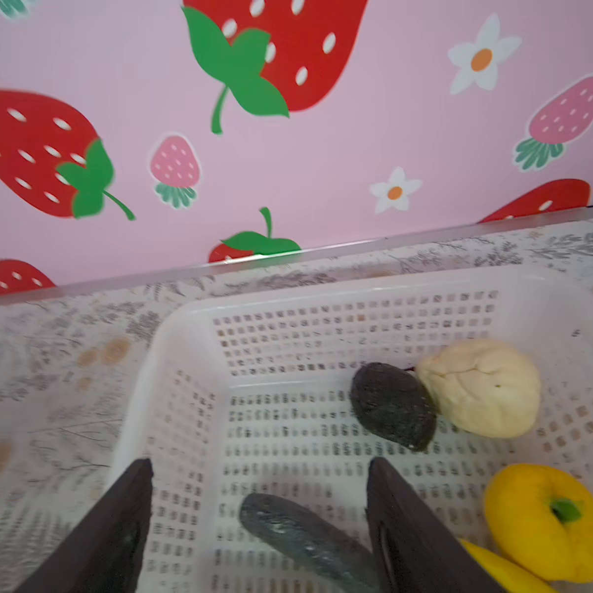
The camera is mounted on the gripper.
[request] State the gripper-frame displacement from the fingertips to the dark green cucumber near 298,529.
[reply] 1.2 inches right, 6.9 inches down, 3.3 inches forward.
